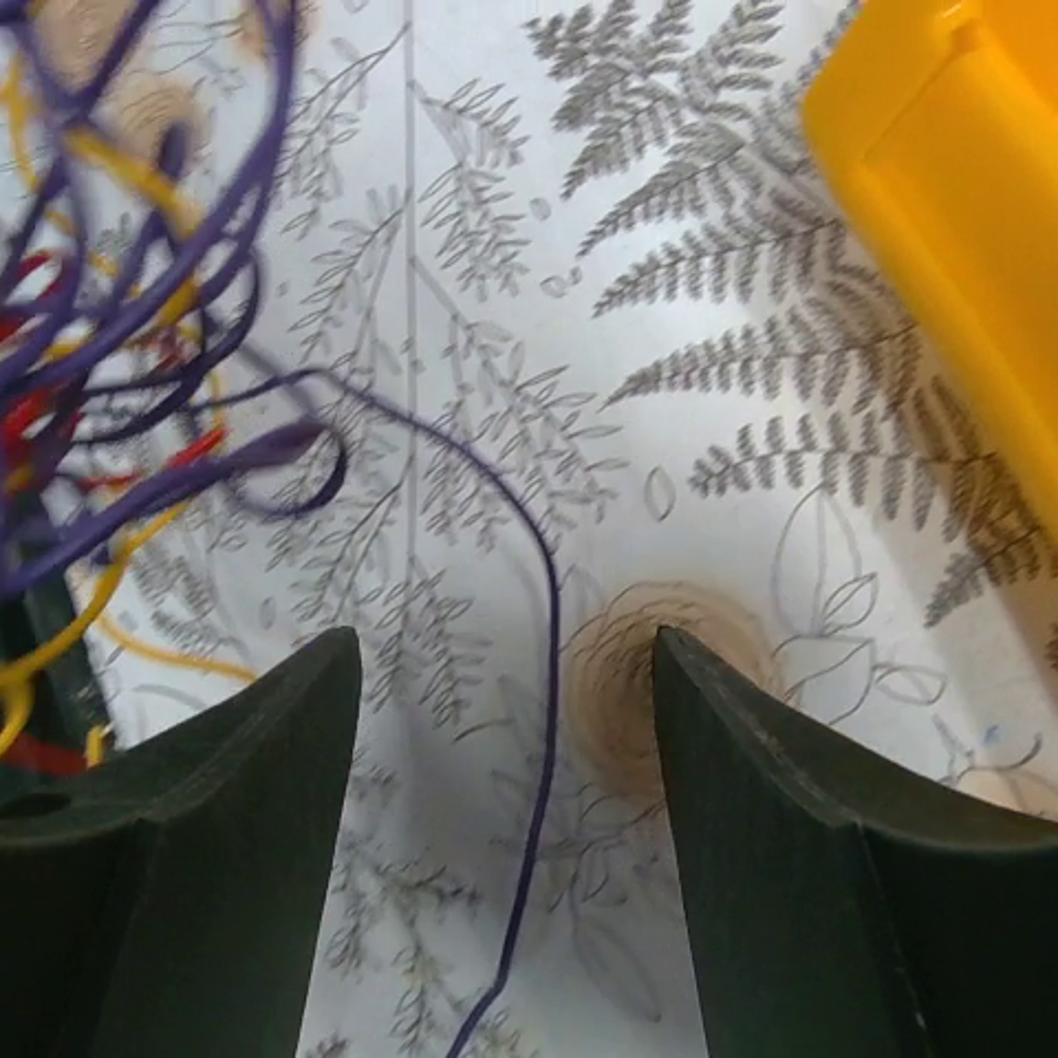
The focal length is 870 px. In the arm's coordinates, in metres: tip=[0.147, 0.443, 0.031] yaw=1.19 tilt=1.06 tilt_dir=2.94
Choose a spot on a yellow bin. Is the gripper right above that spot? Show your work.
Yellow bin: pixel (1019, 148)
Spot straight below the gripper: (528, 652)
Offset right in the image ≈ 0.077 m
Offset up in the image ≈ 0.059 m
Image right, in the arm's axes = (cos(yaw), sin(yaw)) = (cos(1.19), sin(1.19)) = (0.372, 0.928)
Image up, in the arm's axes = (-sin(yaw), cos(yaw)) = (-0.928, 0.372)
Move = offset right × image right + offset up × image up = 0.077 × (0.372, 0.928) + 0.059 × (-0.928, 0.372) = (-0.026, 0.093) m
Goal = tip + move = (0.147, 0.443) + (-0.026, 0.093) = (0.121, 0.536) m
Distance to move = √((-0.026)² + 0.093²) = 0.097 m
Lined up (within 0.02 m)? 0.097 ≥ 0.02, so no
